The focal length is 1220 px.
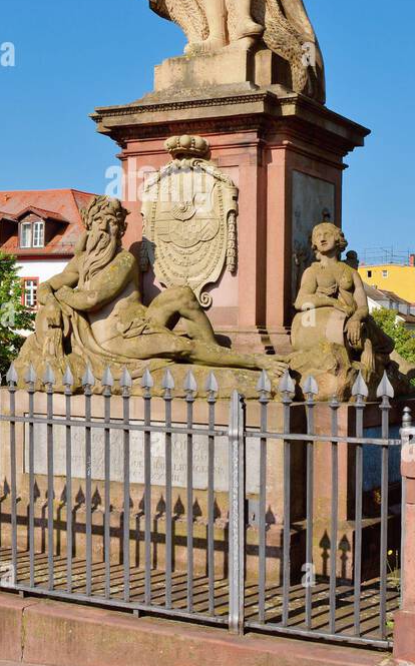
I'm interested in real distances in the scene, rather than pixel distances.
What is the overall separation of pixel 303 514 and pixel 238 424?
6.47 feet

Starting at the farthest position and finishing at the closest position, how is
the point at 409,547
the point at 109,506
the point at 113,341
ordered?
the point at 113,341 → the point at 109,506 → the point at 409,547

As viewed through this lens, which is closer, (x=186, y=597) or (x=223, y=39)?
(x=186, y=597)

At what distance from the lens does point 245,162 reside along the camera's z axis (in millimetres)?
9775

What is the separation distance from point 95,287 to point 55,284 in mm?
346

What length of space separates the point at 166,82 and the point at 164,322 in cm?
237

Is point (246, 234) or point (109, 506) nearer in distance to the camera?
point (109, 506)

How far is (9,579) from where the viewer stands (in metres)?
7.70

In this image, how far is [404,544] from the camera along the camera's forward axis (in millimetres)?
6454

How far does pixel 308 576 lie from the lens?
6524mm

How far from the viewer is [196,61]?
10.3 m

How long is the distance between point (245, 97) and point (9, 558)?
13.0 ft

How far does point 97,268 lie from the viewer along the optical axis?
9.72 meters

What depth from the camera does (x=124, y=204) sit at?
34.4 feet

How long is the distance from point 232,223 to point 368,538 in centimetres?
268

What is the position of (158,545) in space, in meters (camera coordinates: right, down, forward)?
(-0.34, 1.45, 8.48)

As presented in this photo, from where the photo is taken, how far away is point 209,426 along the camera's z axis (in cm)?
688

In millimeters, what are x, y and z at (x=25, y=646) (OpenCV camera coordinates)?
(-1069, 1832, 7269)

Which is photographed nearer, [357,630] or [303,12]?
[357,630]

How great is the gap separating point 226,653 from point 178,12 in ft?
20.8

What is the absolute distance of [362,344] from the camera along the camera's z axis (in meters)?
9.18

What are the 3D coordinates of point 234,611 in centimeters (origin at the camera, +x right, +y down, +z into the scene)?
(14, 153, 685)

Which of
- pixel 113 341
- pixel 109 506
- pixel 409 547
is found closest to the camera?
pixel 409 547
